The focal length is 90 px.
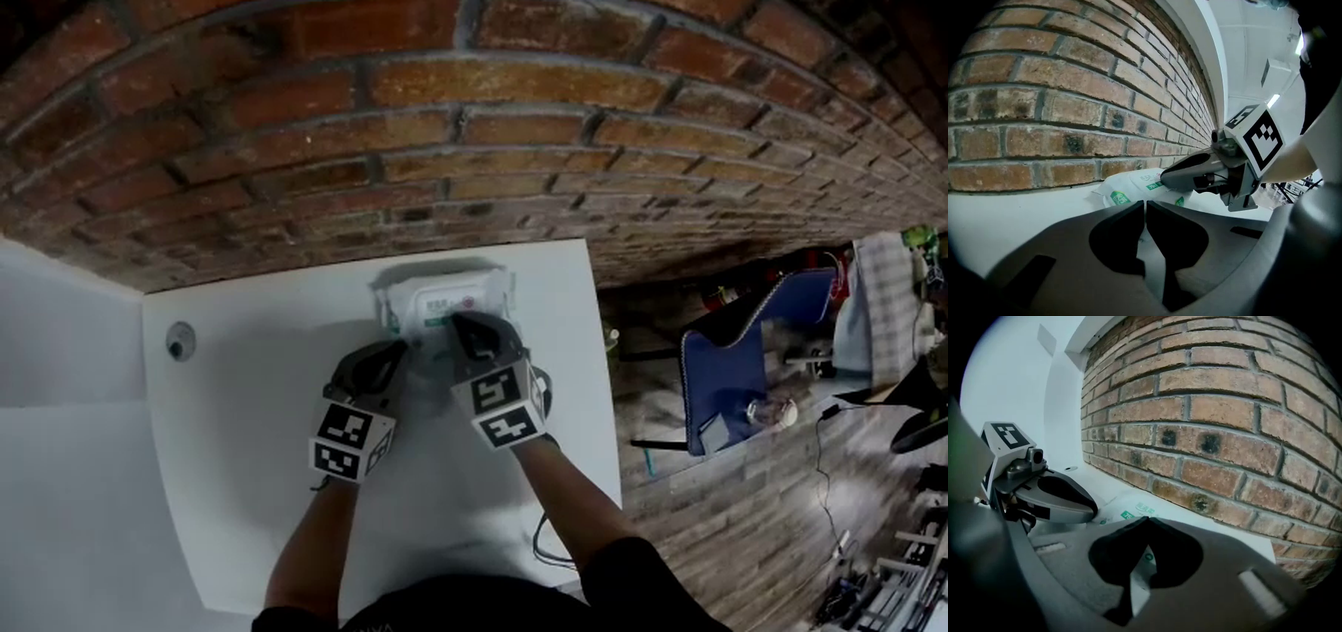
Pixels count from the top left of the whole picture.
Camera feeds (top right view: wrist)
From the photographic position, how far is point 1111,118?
192 mm

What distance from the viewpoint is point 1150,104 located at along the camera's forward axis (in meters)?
0.258

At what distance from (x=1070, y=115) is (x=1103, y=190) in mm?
141

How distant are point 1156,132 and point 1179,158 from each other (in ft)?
0.895

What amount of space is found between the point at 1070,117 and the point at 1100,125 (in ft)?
0.196

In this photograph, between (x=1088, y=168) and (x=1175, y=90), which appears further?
(x=1175, y=90)

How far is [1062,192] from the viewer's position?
14.8 centimetres

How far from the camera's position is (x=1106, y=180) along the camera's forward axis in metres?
0.149

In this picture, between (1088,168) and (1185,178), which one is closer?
(1185,178)

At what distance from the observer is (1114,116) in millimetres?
195

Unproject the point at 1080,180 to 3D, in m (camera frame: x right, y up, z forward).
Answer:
(-0.138, -0.049, 0.177)

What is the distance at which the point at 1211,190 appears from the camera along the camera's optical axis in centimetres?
16.2

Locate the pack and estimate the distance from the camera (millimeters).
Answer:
[1126,190], 139 millimeters

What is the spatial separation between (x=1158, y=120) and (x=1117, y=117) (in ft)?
0.509

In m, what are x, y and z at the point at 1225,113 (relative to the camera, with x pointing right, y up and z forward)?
(1.123, 0.621, 1.022)

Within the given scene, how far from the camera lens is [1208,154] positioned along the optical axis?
0.476ft

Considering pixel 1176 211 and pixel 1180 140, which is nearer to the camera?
pixel 1176 211

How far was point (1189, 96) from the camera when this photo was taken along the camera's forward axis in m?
0.432
